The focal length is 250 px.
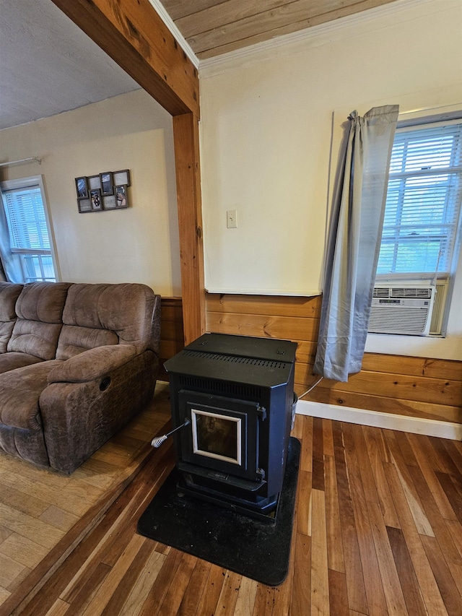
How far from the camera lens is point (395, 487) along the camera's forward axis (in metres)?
1.27

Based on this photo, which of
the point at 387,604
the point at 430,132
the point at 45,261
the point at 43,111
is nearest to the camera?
the point at 387,604

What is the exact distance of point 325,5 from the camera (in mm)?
1291

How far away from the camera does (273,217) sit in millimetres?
1666

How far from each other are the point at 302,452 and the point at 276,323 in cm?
83

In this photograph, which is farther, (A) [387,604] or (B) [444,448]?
(B) [444,448]

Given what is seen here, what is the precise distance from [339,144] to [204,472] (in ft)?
6.32

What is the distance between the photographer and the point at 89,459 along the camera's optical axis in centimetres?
143

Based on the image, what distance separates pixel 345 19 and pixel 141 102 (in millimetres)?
1427

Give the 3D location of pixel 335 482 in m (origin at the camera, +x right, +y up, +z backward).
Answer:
(0.56, -0.93, -1.31)

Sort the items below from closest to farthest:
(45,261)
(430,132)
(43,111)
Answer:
(430,132), (43,111), (45,261)

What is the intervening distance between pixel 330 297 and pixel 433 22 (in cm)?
149

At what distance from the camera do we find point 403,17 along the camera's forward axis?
130 cm

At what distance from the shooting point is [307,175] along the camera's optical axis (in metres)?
1.56

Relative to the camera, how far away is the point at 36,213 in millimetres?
2527

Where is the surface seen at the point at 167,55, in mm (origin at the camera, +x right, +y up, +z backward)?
(-346, 1379, -1344)

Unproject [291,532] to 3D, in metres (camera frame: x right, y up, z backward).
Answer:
(0.26, -0.97, -1.06)

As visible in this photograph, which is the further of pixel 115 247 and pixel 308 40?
pixel 115 247

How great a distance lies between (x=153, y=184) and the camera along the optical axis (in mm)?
1986

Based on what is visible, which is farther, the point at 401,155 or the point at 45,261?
the point at 45,261

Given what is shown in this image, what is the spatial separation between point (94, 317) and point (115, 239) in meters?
0.77

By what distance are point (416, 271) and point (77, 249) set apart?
2.77 m

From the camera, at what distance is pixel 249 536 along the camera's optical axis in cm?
105
